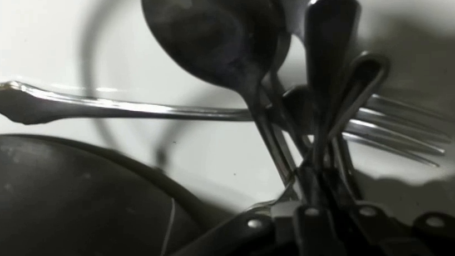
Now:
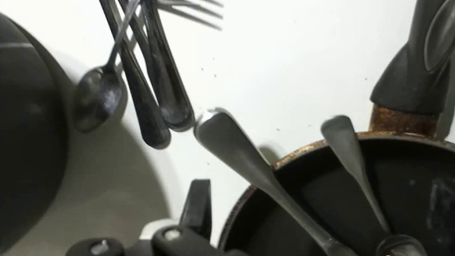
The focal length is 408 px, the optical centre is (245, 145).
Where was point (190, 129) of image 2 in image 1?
hidden
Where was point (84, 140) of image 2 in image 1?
out of view
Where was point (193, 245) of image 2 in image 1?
on the gripper
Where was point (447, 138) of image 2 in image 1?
out of view
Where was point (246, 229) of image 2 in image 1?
out of view
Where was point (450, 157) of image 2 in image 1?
out of view
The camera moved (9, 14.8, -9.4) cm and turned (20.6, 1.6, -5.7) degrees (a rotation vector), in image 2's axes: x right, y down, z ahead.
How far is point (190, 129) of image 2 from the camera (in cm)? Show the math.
Match in image 1: hidden, so can't triangulate
Depth by eye ≈ 27.6 cm
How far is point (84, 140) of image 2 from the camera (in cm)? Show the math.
Match in image 1: out of view, so can't triangulate
Depth by eye ≈ 28.5 cm
